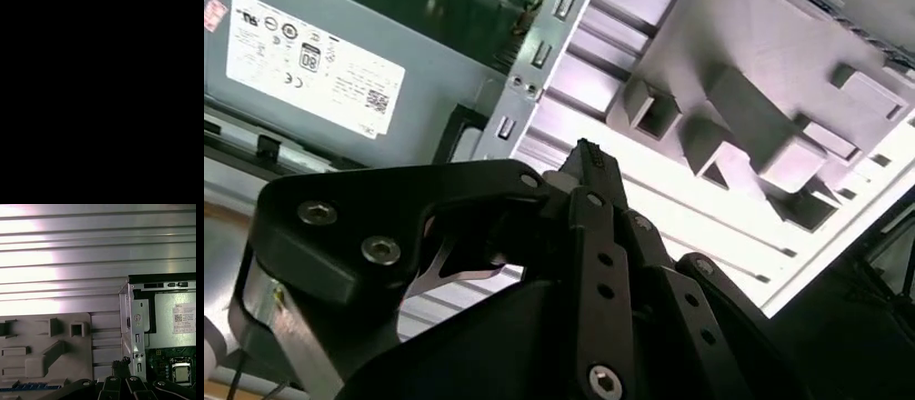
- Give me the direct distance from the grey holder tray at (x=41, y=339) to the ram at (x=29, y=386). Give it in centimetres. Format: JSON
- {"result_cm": 10.5}
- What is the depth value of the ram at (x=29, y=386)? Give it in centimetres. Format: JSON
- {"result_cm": 36.5}
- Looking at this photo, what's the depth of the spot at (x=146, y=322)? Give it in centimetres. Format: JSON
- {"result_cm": 20.8}
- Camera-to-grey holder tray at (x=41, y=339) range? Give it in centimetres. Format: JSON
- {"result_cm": 37.7}
